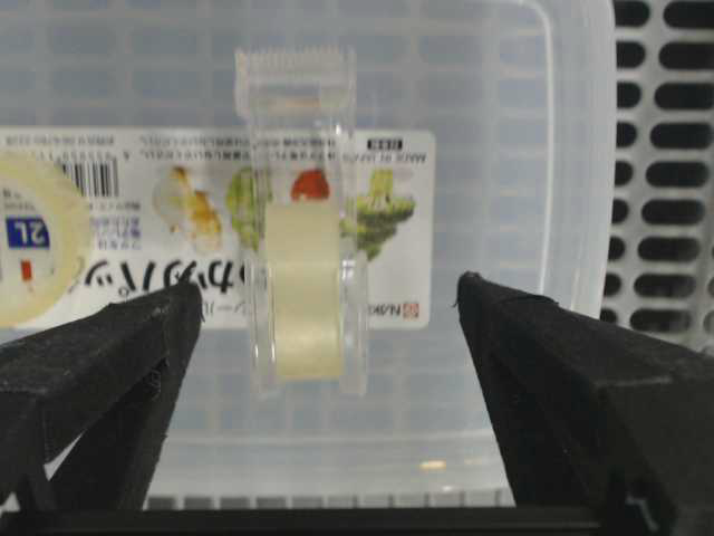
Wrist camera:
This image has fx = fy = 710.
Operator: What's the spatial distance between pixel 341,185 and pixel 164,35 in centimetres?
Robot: 6 cm
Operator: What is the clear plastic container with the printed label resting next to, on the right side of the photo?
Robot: A dark panel with rounded slots
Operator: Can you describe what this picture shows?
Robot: A gripper's two black fingers reach on either side of a small clear plastic object with a pale yellow middle, above a translucent container with a Japanese label.
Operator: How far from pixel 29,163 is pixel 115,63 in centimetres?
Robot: 4 cm
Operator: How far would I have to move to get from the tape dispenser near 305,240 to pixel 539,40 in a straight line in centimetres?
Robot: 9 cm
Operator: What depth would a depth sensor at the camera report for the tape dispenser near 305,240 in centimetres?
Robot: 17 cm
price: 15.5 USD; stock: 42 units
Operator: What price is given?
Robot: The price given is 15.5 USD.
